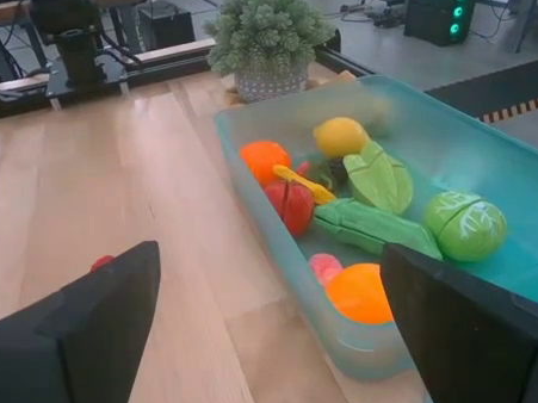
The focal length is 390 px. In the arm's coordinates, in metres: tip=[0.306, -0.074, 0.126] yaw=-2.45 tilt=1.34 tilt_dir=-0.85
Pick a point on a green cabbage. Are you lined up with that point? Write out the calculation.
Green cabbage: pixel (464, 225)
Where the gripper would land, going straight down: below the image
Error right in the image: about 0.127 m
Error up in the image: about 0.118 m
Image right, in the arm's axes = (cos(yaw), sin(yaw)) = (cos(-2.45), sin(-2.45)) = (-0.770, -0.638)
Image up, in the arm's axes = (-sin(yaw), cos(yaw)) = (0.638, -0.770)
Move = error right * image right + error up * image up = 0.127 * (-0.770, -0.638) + 0.118 * (0.638, -0.770) = (-0.023, -0.172) m
New position = tip + move = (0.306, -0.074) + (-0.023, -0.172) = (0.283, -0.246) m
Length of the move = sqrt((-0.023)^2 + (-0.172)^2) = 0.174 m
Lined up (within 0.02 m)? 0.174 >= 0.02, so no
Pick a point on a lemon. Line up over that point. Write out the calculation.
Lemon: pixel (340, 137)
Where the gripper would land, going straight down: below the image
Error right in the image: about 0.077 m
Error up in the image: about 0.259 m
Image right, in the arm's axes = (cos(yaw), sin(yaw)) = (cos(-2.45), sin(-2.45)) = (-0.770, -0.638)
Image up, in the arm's axes = (-sin(yaw), cos(yaw)) = (0.638, -0.770)
Move = error right * image right + error up * image up = 0.077 * (-0.770, -0.638) + 0.259 * (0.638, -0.770) = (0.106, -0.249) m
New position = tip + move = (0.306, -0.074) + (0.106, -0.249) = (0.412, -0.323) m
Length of the move = sqrt(0.106^2 + (-0.249)^2) = 0.271 m
Lined up before moving (within 0.02 m)? 0.271 >= 0.02, so no
